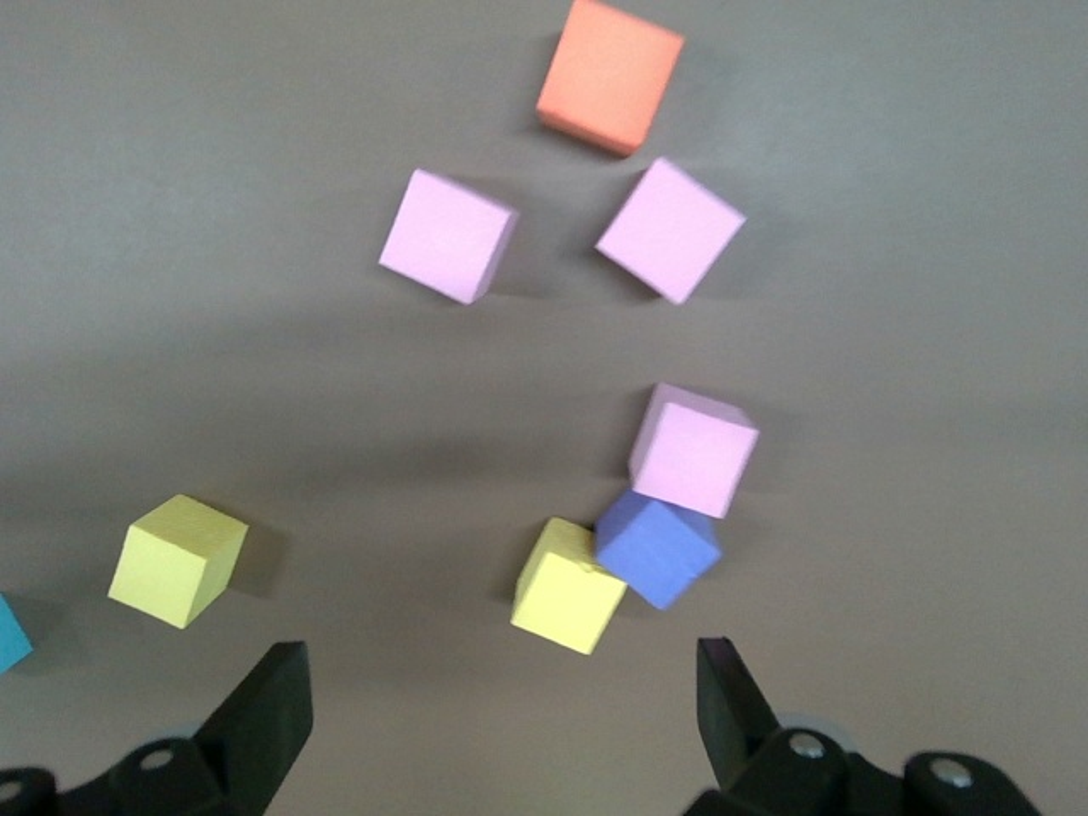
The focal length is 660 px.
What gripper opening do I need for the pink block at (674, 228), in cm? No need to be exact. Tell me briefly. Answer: The physical width of the pink block at (674, 228) comes out to 6 cm.
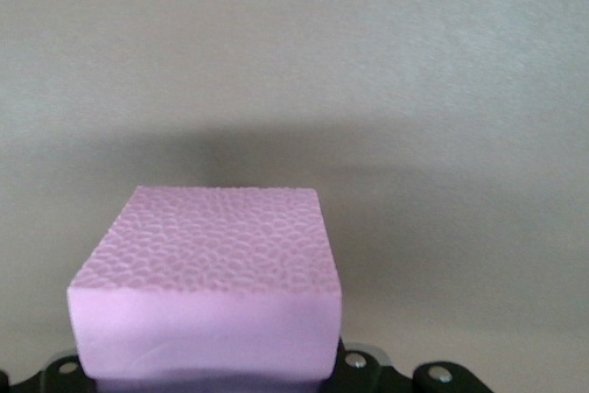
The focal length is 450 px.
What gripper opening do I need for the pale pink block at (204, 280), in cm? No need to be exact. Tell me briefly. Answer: The physical width of the pale pink block at (204, 280) comes out to 6 cm.
